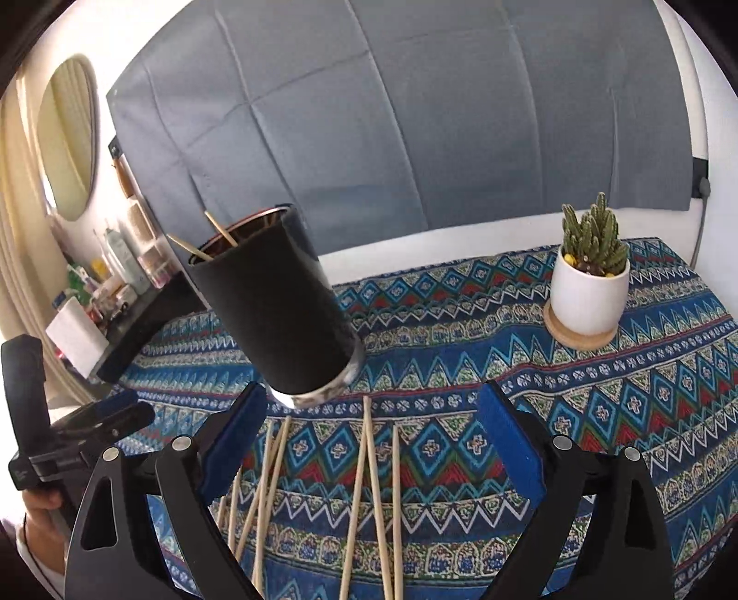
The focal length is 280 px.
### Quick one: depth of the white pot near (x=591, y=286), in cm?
About 17.0 cm

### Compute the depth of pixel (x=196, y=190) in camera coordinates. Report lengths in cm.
About 45.8 cm

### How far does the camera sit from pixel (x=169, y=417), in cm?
About 29.8 cm

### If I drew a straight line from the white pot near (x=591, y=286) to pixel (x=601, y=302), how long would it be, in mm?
About 19 mm

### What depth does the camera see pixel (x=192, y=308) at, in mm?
About 629 mm

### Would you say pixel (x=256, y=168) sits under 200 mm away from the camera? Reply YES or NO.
NO

